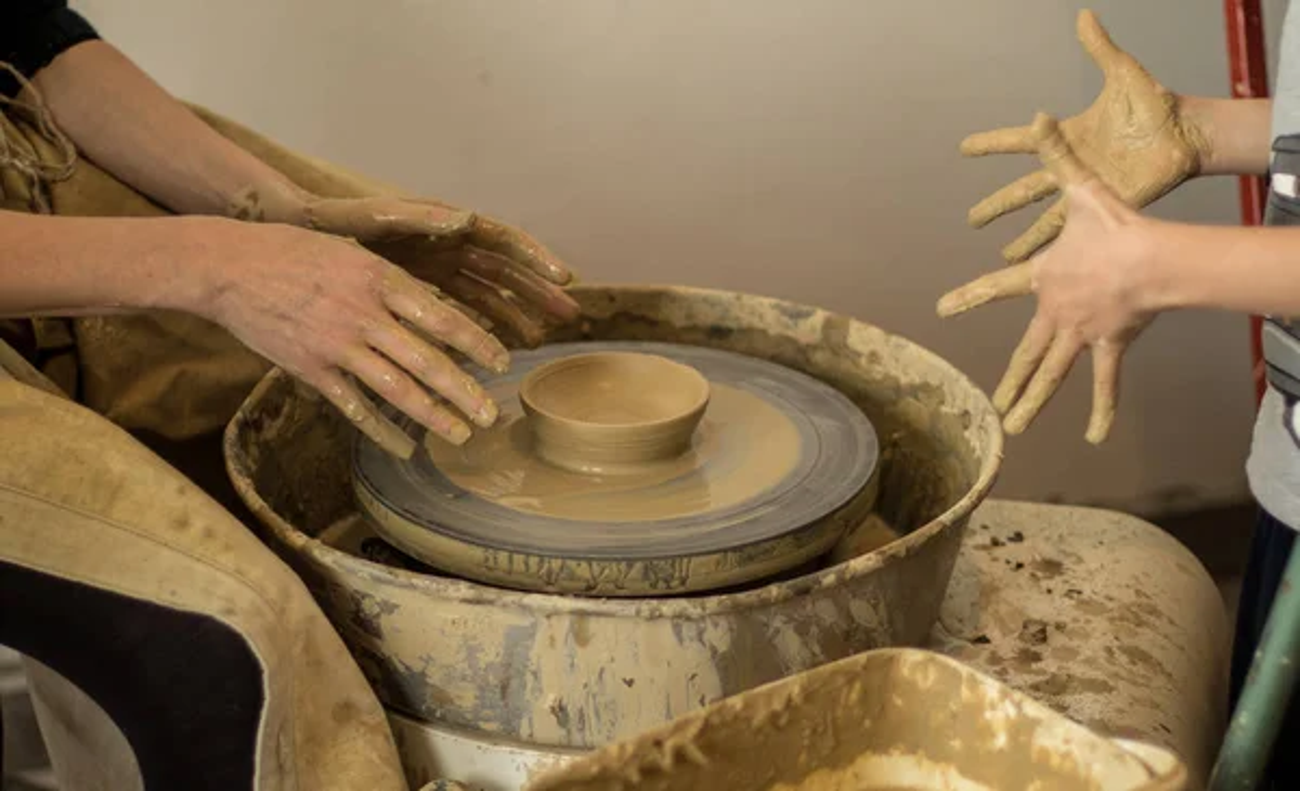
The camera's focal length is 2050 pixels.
Operator: Please give distance of the potter's wheel at column 653, row 516 from the clay-splattered bucket at column 635, row 638.
Robot: roughly 14.1 centimeters
Operator: What distance separates the potter's wheel from the camera?
Robot: roughly 124.3 centimeters
Operator: What is the depth value of the clay-splattered bucket at column 635, row 638?
Robot: roughly 111.5 centimeters
Operator: is the camera less than 100 centimeters away from the spot at pixel column 685, row 85
True or false?
Robot: false
